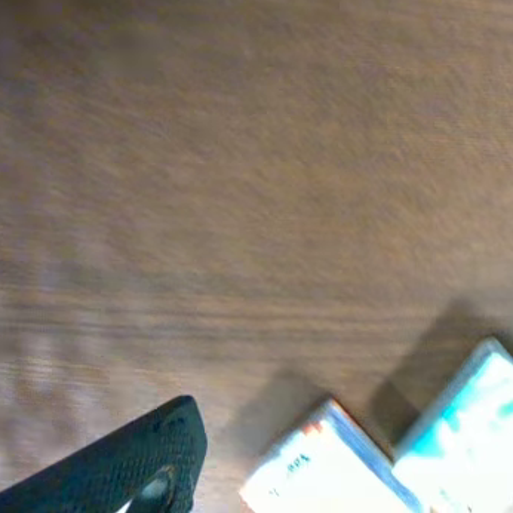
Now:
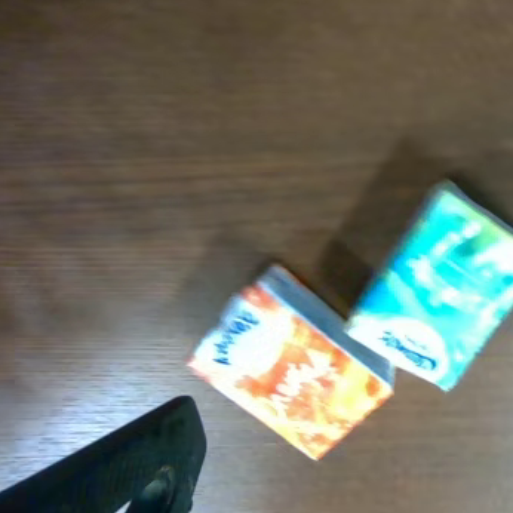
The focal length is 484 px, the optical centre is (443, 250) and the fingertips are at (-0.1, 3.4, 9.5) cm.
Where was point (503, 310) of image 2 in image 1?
out of view
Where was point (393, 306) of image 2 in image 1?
[439, 452]
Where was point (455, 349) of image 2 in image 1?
[492, 496]
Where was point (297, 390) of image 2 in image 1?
out of view
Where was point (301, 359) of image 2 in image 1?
[347, 496]
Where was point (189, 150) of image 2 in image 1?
[270, 293]
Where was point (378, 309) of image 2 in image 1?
[424, 453]
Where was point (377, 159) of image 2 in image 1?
[433, 314]
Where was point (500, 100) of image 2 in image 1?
out of view
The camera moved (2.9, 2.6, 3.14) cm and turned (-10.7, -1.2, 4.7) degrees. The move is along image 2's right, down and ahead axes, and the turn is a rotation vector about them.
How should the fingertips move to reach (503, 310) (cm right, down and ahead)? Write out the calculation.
In image 1: out of view, so can't triangulate
Depth: about 20.2 cm
Right of the camera = (x - centre x) * depth / focal length = (503 - 443) * 20.2 / 484 = 2.5 cm
Down from the camera = (y - centre y) * depth / focal length = (310 - 250) * 20.2 / 484 = 2.5 cm
From the fingertips = (right, down, depth) - fingertips = (2.5, 2.5, 20.2) - (-0.1, 3.4, 9.5) = (2.6, -0.9, 10.7) cm
Would the fingertips close on that exact spot? no
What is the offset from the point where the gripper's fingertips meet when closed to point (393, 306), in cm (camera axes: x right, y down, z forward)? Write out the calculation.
In image 1: (439, 452)
Lens distortion: small
With the camera's turn undone = (439, 452) rotated by (10.7, 1.2, -4.7) degrees = (461, 352)
Parallax in x = 461 - 393 = 68 px
Pixels from centre = 461 - 443 = 18 px
Depth = (focal length * move right - pixels from centre * move ahead) / parallax = (484 * 2.9 - 18 * 3.14) / 68 = (1403.6 - 56.52) / 68 = 1347.08 / 68 = 19.8 cm
Right of the camera = (x - centre x) * depth / focal length = (393 - 443) * 19.8 / 484 = -2.0 cm
Down from the camera = (y - centre y) * depth / focal length = (306 - 250) * 19.8 / 484 = 2.3 cm
From the fingertips = (right, down, depth) - fingertips = (-2.0, 2.3, 19.8) - (-0.1, 3.4, 9.5) = (-1.9, -1.1, 10.3) cm
Would the fingertips close on that exact spot? no
